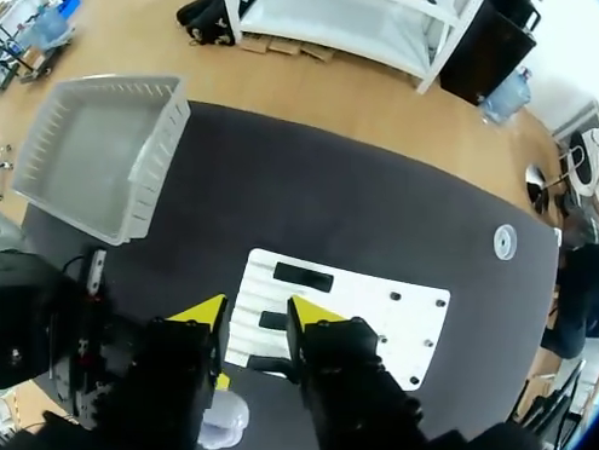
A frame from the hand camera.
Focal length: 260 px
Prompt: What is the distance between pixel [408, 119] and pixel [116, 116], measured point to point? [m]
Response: 1.327 meters

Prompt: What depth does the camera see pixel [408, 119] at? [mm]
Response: 1217 millimeters

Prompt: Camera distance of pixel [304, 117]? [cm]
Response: 117.5 centimeters

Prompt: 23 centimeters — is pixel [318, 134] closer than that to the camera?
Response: no

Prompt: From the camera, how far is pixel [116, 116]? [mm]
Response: 344 millimeters

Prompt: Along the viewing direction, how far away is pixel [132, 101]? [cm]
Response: 33.4 centimeters

